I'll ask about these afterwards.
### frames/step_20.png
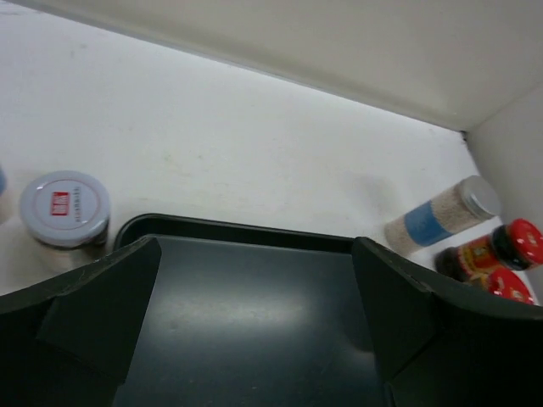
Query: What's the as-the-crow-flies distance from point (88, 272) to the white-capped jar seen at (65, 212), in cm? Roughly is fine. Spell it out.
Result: Eighteen centimetres
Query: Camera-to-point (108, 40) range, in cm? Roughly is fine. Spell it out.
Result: Forty-seven centimetres
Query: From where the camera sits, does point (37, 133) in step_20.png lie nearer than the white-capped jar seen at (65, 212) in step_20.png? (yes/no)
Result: No
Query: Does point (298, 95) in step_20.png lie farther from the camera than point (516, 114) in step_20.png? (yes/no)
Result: No
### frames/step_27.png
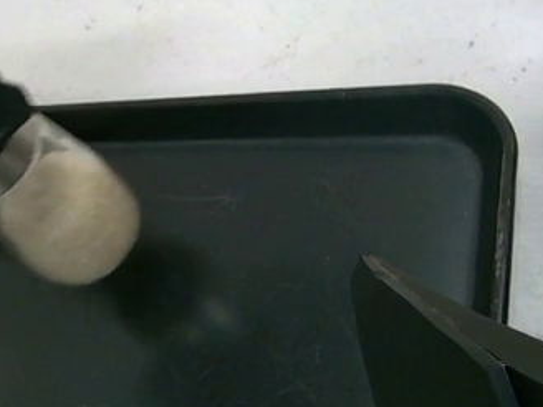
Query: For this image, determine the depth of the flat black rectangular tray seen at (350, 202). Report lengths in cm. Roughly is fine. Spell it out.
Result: Thirty-three centimetres
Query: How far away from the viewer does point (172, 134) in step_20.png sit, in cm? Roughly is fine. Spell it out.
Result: Forty-four centimetres
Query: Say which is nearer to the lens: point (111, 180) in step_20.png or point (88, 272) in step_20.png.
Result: Point (88, 272) in step_20.png
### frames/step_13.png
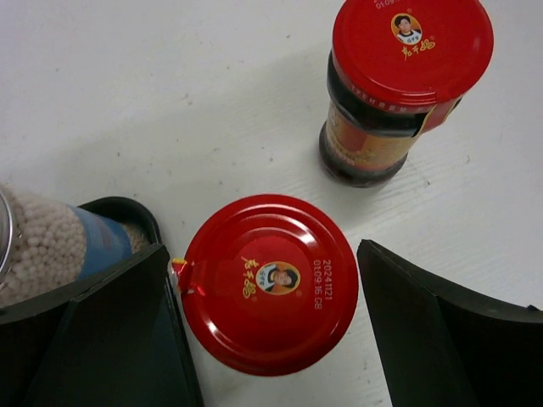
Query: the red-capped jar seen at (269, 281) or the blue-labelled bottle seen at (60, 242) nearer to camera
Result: The red-capped jar
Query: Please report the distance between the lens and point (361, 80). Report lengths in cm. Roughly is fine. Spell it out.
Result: Fourteen centimetres
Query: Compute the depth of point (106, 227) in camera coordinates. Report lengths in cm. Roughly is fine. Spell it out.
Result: Twenty centimetres
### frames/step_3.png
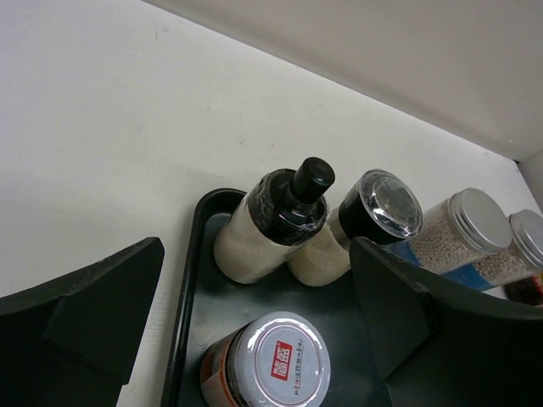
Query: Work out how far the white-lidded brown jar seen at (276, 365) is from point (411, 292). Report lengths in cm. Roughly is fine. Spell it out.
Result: Thirteen centimetres
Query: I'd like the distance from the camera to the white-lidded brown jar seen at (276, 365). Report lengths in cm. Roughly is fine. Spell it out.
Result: Twenty centimetres
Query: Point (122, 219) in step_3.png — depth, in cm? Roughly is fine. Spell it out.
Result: Thirty centimetres
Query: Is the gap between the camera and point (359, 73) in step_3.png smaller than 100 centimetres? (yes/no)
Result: Yes
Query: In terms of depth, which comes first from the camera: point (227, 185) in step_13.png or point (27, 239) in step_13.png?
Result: Point (27, 239) in step_13.png
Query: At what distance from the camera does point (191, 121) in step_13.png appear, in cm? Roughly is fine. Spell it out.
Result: Twenty-nine centimetres
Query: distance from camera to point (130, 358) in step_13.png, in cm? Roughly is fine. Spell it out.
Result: Eleven centimetres
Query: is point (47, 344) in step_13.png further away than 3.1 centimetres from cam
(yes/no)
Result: Yes
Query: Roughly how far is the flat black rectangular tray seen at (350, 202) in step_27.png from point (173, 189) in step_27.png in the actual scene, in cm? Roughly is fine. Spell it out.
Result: Ten centimetres
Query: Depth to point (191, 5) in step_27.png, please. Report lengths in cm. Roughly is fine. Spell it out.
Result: Forty-four centimetres
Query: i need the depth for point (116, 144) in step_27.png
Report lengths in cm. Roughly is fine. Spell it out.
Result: Forty centimetres
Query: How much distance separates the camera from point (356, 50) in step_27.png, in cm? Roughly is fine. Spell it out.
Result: Thirty-seven centimetres
